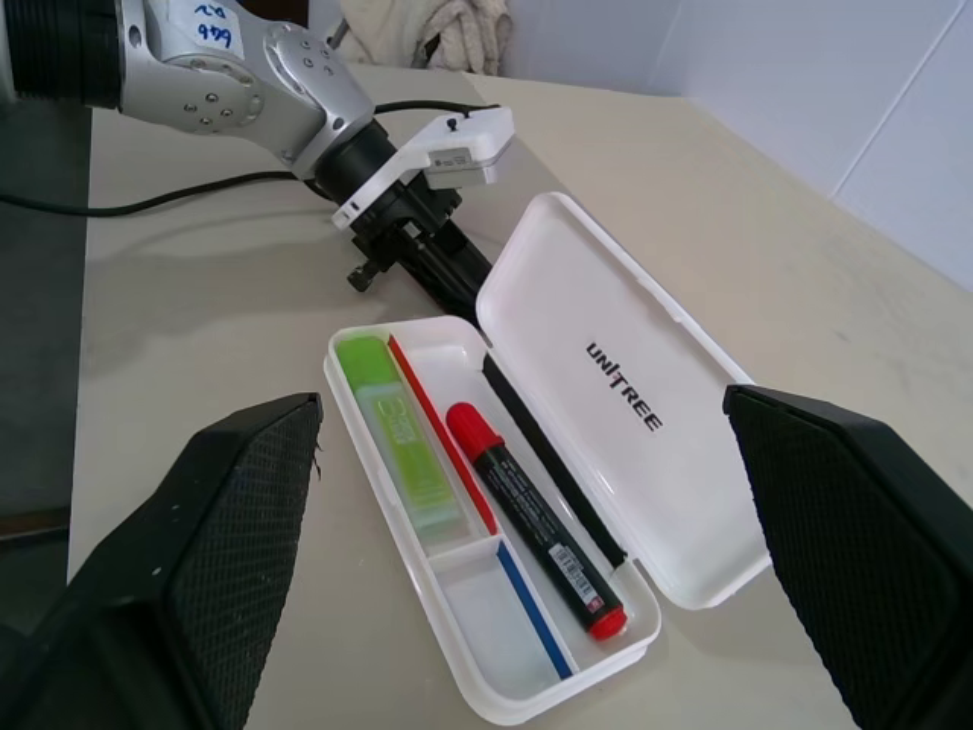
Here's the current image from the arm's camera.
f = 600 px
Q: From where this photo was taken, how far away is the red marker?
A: 27.0 cm.
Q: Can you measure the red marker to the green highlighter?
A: 7.1 cm.
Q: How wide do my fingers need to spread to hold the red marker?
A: 1.8 cm.
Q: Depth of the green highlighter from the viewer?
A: 28.3 cm.
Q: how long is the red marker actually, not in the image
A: 12.6 cm.
